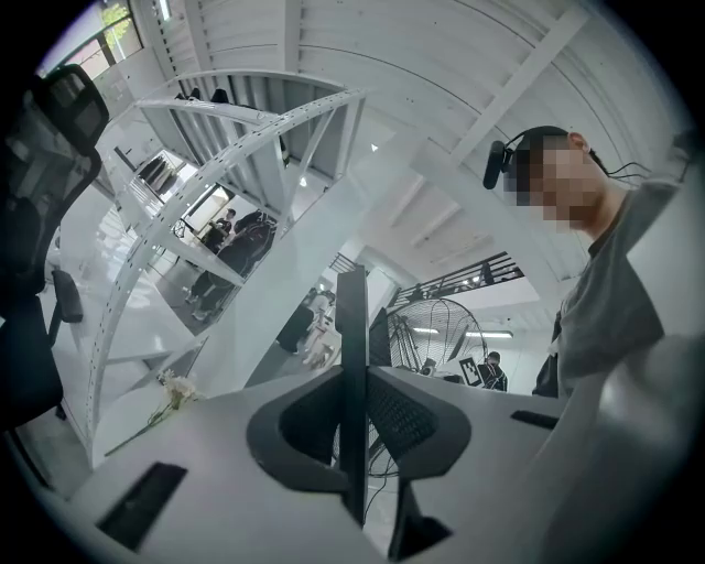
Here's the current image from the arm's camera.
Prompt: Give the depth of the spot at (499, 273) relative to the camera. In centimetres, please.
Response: 245.0 centimeters

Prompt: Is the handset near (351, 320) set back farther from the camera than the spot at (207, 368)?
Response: nope

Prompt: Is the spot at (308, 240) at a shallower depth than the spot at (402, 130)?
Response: yep

